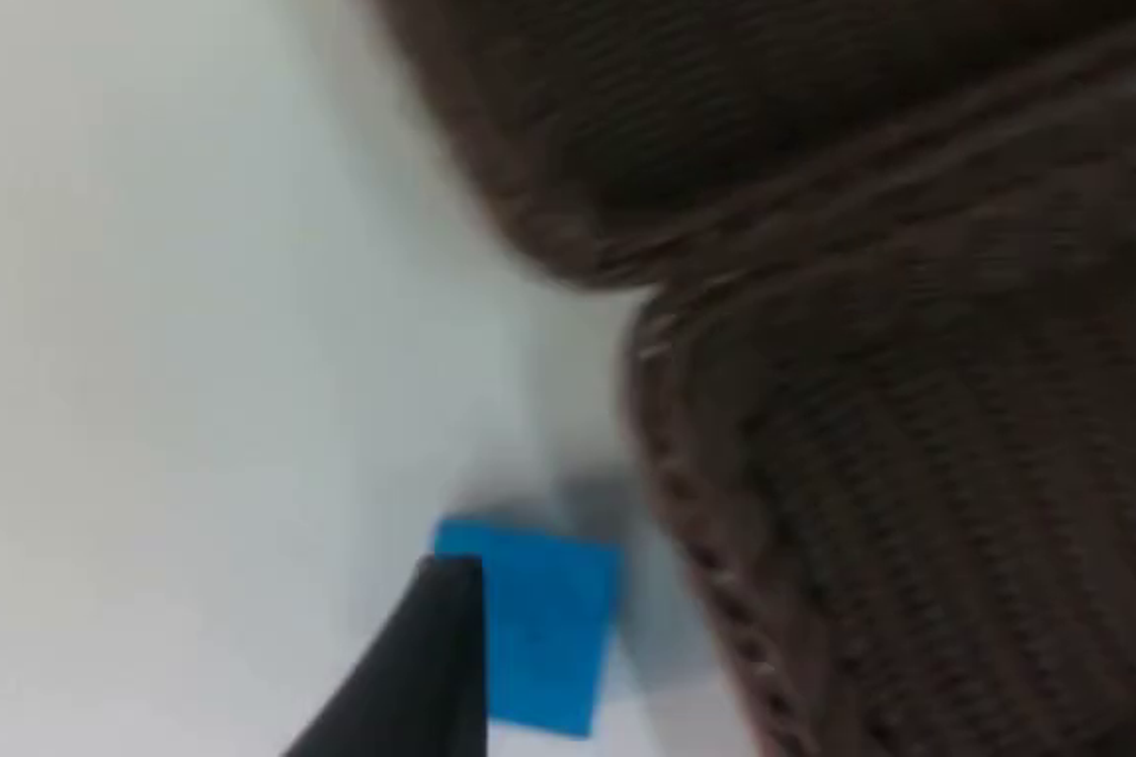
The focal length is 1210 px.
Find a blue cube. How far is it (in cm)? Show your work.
Position in the image: (550, 588)
Edge pixels: (497, 719), (533, 535)
Size in pixels = sqrt((533 - 497)**2 + (719 - 535)**2) = 187 px
Real size ~ 4.6 cm
Depth = focal length * real size / size in pixels = 1210 * 4.6 / 187 = 29.8 cm
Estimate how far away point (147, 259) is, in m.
0.375
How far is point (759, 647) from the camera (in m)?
0.299
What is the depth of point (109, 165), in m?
0.381
